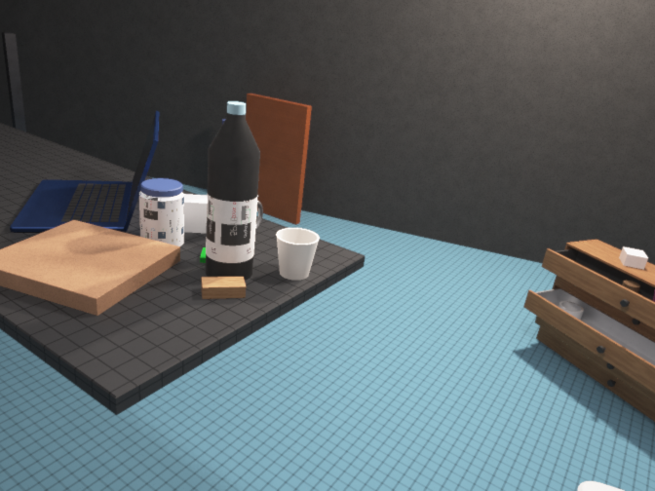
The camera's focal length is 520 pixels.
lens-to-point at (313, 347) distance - 213.7cm.
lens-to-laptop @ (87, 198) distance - 121.0cm.
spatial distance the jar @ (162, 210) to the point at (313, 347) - 127.8cm.
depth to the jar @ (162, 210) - 98.2cm.
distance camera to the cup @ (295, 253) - 94.4cm.
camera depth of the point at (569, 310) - 216.7cm.
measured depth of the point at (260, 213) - 111.7cm.
